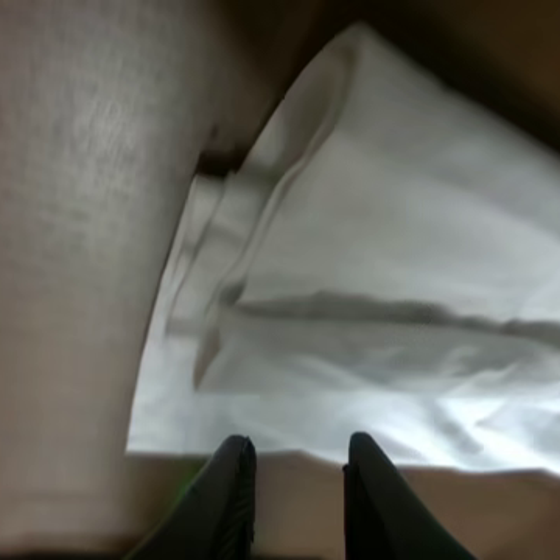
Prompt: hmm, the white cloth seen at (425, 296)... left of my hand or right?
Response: right

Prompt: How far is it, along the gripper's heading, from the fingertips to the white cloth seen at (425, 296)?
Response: 7.2 centimetres

